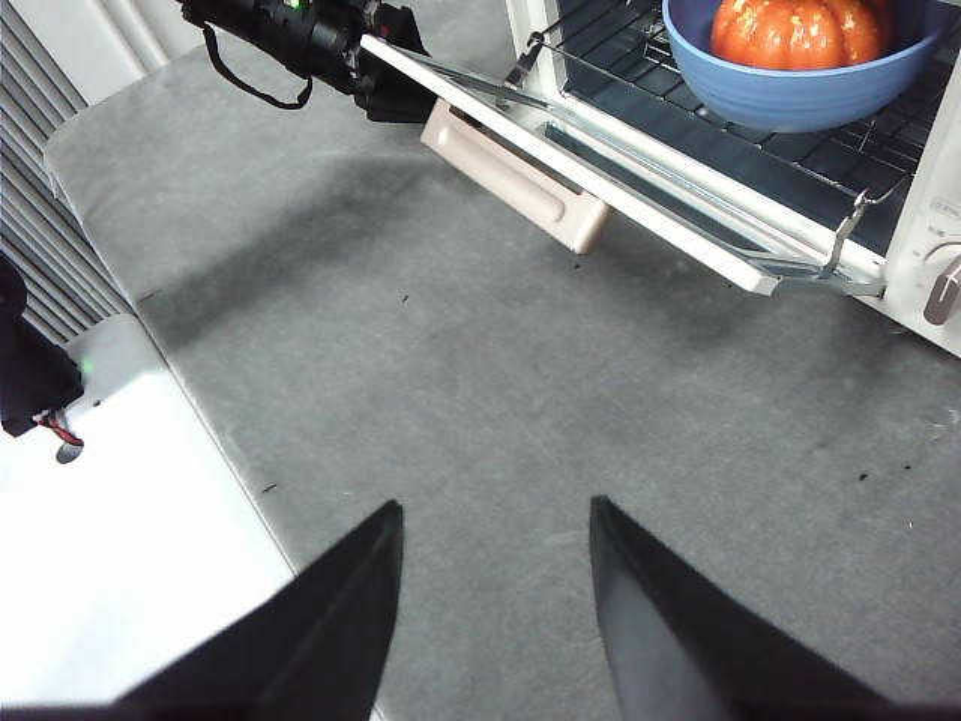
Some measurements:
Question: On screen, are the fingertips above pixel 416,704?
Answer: Yes.

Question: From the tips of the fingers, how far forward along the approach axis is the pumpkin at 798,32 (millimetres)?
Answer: The pumpkin at 798,32 is 251 millimetres ahead.

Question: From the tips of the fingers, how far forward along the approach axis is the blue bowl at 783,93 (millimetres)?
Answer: The blue bowl at 783,93 is 238 millimetres ahead.

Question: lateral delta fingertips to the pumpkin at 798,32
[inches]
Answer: Approximately 5.7 inches to the right.

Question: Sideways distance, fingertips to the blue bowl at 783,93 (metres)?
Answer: Maybe 0.136 metres to the right.

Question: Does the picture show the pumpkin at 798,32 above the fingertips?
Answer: Yes.

